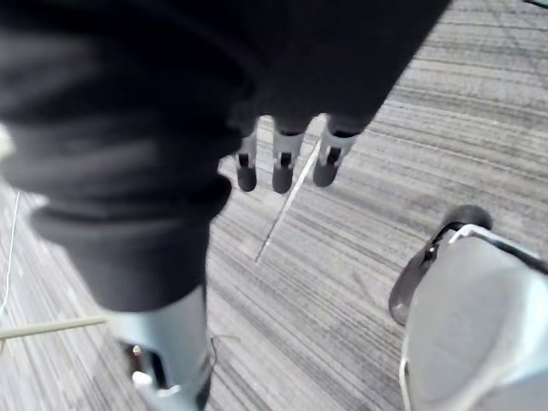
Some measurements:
The range from the camera to pixel 391,264 is 41 cm.
The camera depth at pixel 467,300 is 19 cm.
Pixel 358,105 appears at a camera distance of 9 cm.
Of the two, pixel 92,352 and pixel 33,34, the one nearest the camera is pixel 33,34.
From the viewpoint of this photo, pixel 396,68 is 7 cm away.
From the viewpoint of this photo, pixel 223,193 is 6 cm away.
